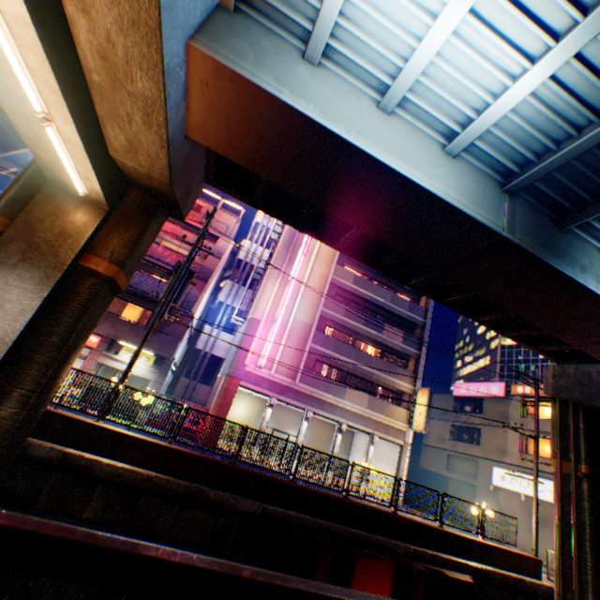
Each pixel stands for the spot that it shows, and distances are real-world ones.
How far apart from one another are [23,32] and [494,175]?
8901 mm

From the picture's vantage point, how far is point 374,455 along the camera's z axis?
2642 centimetres

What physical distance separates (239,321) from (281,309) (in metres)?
4.88

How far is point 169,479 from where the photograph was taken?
9.02m

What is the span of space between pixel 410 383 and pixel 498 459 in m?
11.1

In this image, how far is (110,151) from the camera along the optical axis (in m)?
6.90

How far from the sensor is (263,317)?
22.4m

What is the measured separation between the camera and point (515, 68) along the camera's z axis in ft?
17.3

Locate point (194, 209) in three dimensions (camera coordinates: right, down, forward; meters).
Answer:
(-10.13, -8.69, 28.83)

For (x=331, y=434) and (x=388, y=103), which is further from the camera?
(x=331, y=434)

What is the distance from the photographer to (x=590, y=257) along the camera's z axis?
761cm

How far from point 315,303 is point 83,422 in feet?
58.3

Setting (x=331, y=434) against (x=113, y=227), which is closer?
(x=113, y=227)

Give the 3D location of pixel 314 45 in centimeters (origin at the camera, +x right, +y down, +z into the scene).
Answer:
(27, -473, 558)

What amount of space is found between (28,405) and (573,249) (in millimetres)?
13465

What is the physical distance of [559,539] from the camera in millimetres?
11914

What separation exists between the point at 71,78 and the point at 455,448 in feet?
125

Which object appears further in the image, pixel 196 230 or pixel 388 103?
pixel 196 230

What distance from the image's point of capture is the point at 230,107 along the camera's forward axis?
587 cm

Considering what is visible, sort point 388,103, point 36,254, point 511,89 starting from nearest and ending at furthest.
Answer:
point 511,89, point 388,103, point 36,254

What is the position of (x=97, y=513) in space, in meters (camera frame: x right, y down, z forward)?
(-5.66, 5.94, 8.36)

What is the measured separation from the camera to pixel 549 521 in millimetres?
21797

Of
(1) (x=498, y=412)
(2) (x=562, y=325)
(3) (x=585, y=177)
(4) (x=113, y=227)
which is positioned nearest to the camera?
(3) (x=585, y=177)
